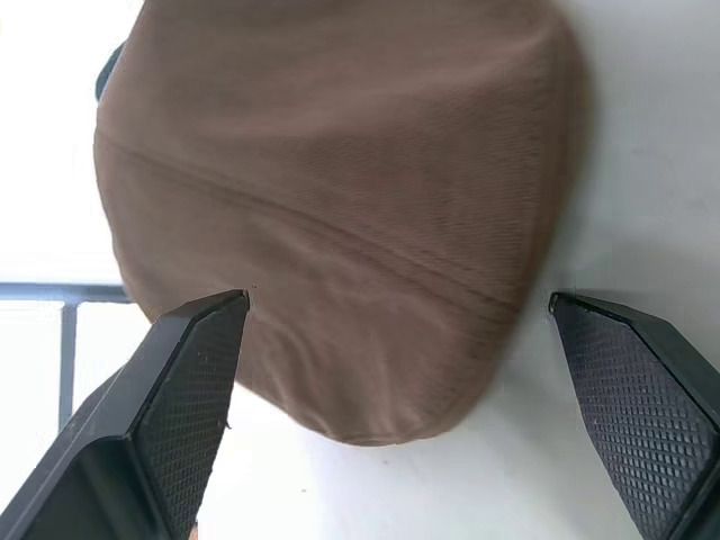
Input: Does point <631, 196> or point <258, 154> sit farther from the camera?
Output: Point <258, 154>
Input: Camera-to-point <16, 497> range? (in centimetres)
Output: Approximately 5.2 centimeters
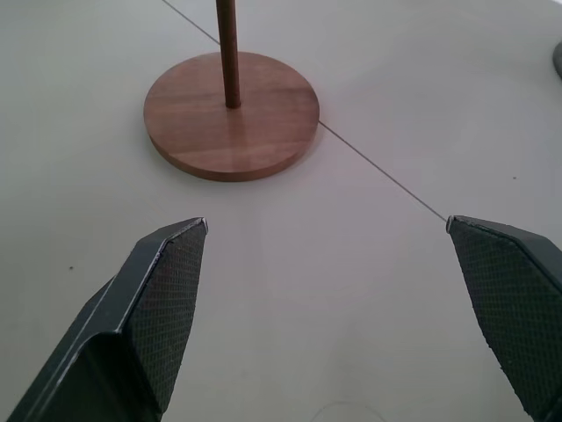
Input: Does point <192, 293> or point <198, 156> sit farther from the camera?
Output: Point <198, 156>
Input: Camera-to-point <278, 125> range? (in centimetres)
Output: Approximately 28.6 centimeters
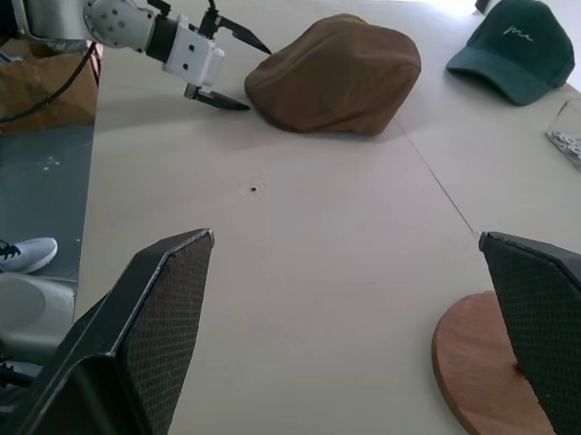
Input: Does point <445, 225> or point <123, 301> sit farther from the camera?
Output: Point <445, 225>
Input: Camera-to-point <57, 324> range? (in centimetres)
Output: Approximately 45.9 centimeters
